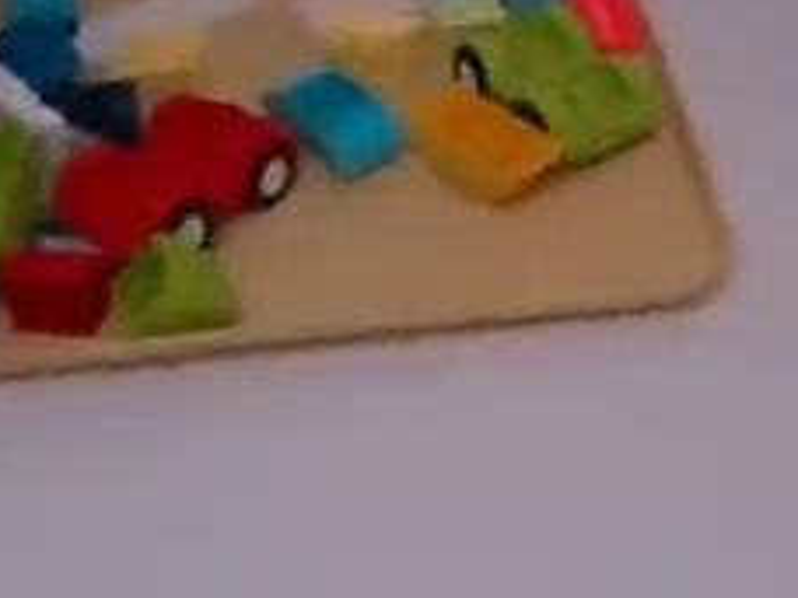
Which is closer to the camera if you compare the green block at (173, 288) and the green car at (530, 61)? Answer in a sentence.
=> Depth-wise, of the green block at (173, 288) and the green car at (530, 61), the nearer is the green block.
Edge to edge, how wide is the green block at (173, 288)? Answer in a sentence.
=> Width-wise, the green block at (173, 288) comes in at 4.5 cm.
The blue block at (327, 106) — depth? Answer in a sentence.
=> In camera coordinates, the blue block at (327, 106) has a depth of 60.0 cm.
